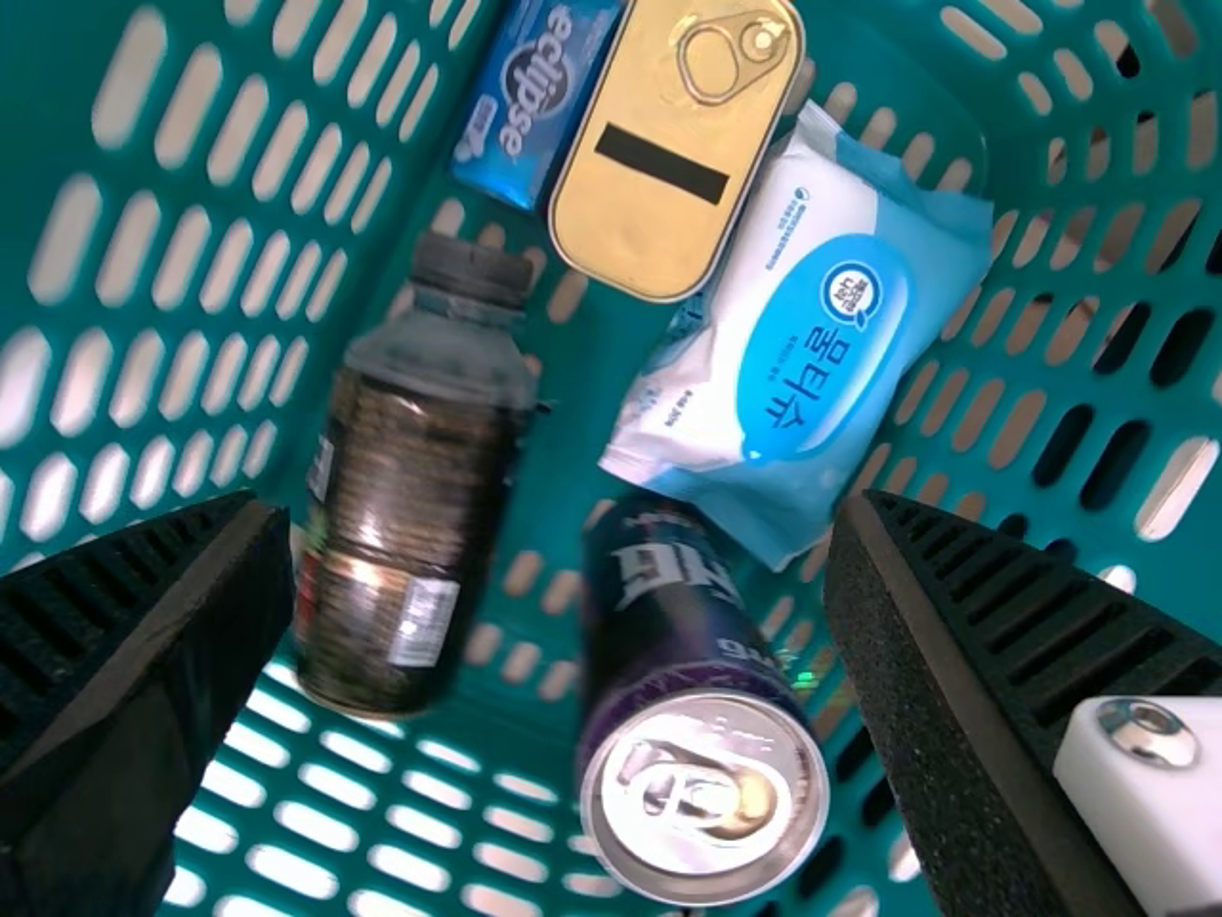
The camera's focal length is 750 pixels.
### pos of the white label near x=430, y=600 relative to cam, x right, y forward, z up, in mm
-59, 243, -50

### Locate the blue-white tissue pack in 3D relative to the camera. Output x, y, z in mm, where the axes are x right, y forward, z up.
47, 246, 11

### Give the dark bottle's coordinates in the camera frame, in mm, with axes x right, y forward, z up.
-54, 229, 17

